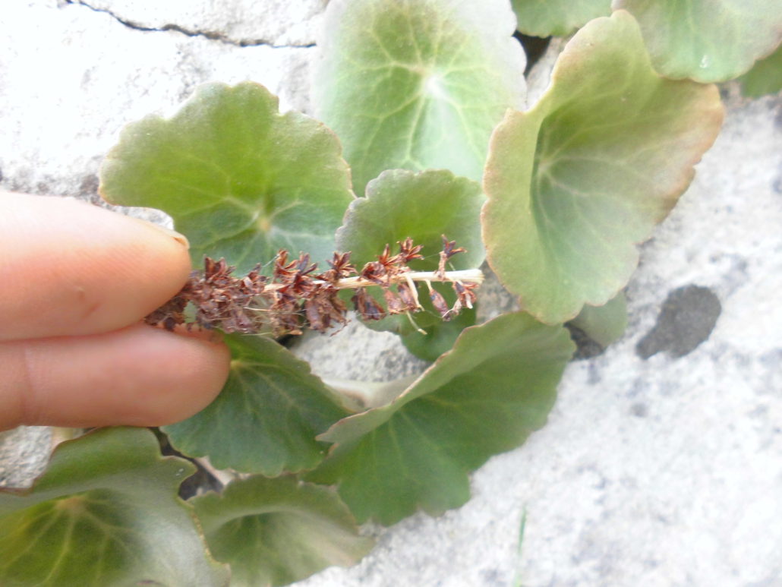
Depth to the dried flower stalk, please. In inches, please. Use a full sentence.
The range from the camera to the dried flower stalk is 6.8 in.
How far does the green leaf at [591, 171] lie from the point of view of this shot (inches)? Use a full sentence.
The depth of the green leaf at [591, 171] is 7.9 in.
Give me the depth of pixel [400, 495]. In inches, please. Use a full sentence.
The camera sees pixel [400, 495] at a depth of 8.5 in.
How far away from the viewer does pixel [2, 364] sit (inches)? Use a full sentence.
Pixel [2, 364] sits 7.2 in from the camera.
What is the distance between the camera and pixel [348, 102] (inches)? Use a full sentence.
Measured from the camera, pixel [348, 102] is 8.0 in away.
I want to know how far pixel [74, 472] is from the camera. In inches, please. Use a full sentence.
The depth of pixel [74, 472] is 7.2 in.
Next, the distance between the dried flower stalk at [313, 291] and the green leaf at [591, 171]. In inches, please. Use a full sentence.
Going straight from the dried flower stalk at [313, 291] to the green leaf at [591, 171] covers 2.4 in.
